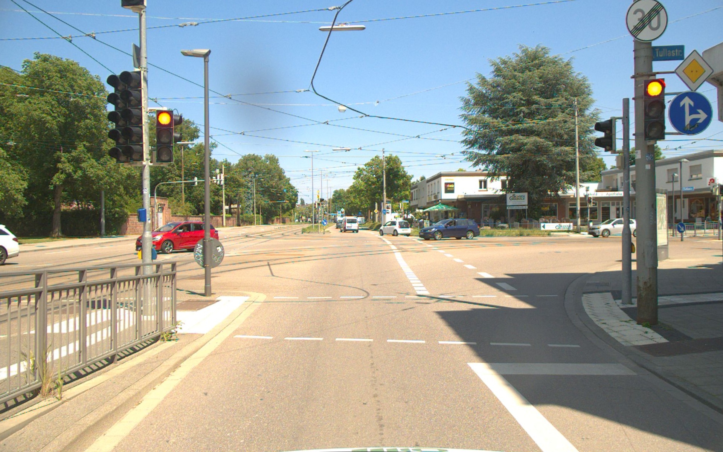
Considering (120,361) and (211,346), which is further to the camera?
(211,346)

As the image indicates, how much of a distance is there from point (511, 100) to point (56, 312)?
59.6 m

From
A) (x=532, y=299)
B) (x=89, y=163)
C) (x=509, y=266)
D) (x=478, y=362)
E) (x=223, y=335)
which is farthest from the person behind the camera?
(x=89, y=163)

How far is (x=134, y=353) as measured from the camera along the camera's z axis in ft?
22.0

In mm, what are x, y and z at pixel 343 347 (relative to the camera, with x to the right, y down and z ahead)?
(-300, 1487, 7571)

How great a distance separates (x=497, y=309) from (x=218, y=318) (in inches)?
184

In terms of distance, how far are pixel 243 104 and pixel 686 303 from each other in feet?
104

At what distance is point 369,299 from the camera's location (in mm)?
11747

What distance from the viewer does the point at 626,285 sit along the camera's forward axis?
10.8 m

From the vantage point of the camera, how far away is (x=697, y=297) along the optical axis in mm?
10746

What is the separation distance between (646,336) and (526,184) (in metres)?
55.5

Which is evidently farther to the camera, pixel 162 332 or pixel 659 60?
pixel 659 60

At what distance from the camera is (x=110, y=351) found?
6.07 m

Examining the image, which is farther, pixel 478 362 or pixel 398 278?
pixel 398 278

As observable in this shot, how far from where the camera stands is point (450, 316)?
9785mm

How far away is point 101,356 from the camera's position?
5791 millimetres

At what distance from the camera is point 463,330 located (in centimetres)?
860

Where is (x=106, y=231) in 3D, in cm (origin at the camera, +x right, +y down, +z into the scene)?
(-2426, 79, 5661)

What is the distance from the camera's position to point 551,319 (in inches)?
378

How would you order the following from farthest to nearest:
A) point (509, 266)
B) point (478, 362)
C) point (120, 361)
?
point (509, 266) > point (478, 362) > point (120, 361)

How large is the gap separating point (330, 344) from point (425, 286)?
6.51 meters

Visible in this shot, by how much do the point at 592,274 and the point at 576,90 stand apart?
51.7 meters

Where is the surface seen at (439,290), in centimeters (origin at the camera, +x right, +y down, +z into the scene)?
(155, 140, 1315)
